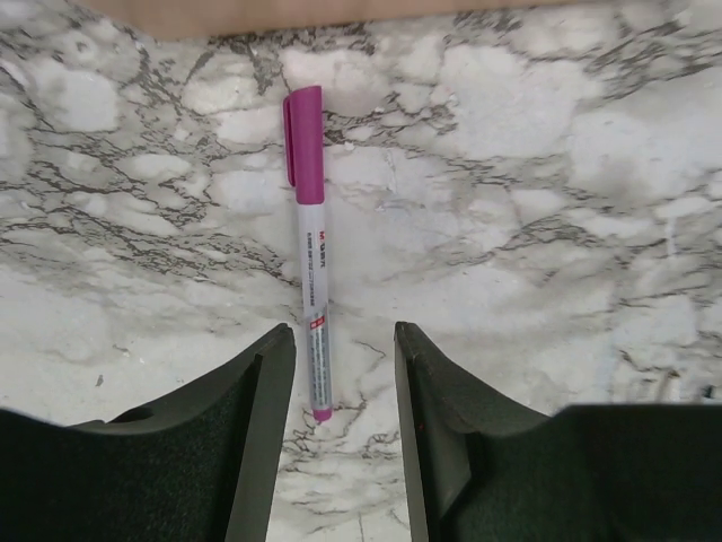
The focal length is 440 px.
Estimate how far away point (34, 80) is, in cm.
15.5
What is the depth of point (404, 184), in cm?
17.9
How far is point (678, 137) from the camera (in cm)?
18.2
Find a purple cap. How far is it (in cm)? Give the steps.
Pixel: (301, 106)
Edge pixels: (302, 90), (306, 204)
Span in the image = √((306 - 302)² + (204 - 90)²) = 114 px
True span ≈ 4.0 cm
Depth = focal length × true span / span in the image = 440 × 4.0 / 114 = 15.4 cm
